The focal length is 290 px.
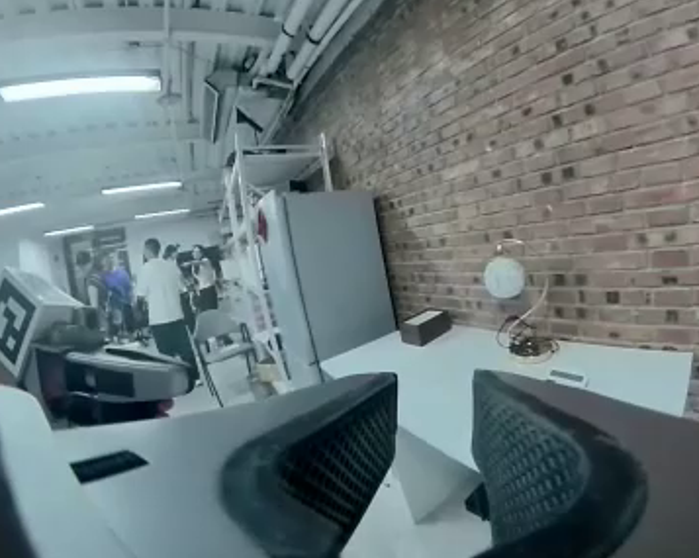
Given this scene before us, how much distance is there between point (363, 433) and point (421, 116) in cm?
140.7

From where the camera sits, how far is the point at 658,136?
42.9 cm

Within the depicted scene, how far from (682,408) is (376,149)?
1704mm

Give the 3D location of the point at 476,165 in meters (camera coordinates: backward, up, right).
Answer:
(-1.012, 0.438, 0.478)

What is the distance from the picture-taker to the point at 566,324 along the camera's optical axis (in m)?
0.839

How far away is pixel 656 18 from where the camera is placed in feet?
0.999

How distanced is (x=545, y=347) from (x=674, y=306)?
0.422 metres

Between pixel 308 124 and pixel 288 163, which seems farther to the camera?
pixel 308 124

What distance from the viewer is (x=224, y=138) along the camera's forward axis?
128.42 inches

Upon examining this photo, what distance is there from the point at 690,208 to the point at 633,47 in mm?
480

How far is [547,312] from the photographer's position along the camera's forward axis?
899 mm

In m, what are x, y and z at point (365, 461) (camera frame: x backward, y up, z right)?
(-0.096, -0.061, 0.002)

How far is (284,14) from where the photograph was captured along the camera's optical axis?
66.25 inches

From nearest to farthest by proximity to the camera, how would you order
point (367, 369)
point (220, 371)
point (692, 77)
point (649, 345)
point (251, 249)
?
point (692, 77)
point (649, 345)
point (367, 369)
point (251, 249)
point (220, 371)

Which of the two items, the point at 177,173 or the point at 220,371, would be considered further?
the point at 177,173

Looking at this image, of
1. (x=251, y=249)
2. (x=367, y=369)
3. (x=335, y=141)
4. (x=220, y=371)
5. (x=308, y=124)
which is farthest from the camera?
(x=220, y=371)

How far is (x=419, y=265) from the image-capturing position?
1.490m

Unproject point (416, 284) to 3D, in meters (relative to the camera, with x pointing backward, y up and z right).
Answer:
(-1.558, -0.036, 0.347)

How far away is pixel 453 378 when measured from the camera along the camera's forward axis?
90.4 centimetres

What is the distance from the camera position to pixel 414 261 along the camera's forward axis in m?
1.528

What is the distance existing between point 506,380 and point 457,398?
0.800 m

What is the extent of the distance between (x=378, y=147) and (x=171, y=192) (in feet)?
14.001

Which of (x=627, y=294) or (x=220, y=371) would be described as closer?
(x=627, y=294)
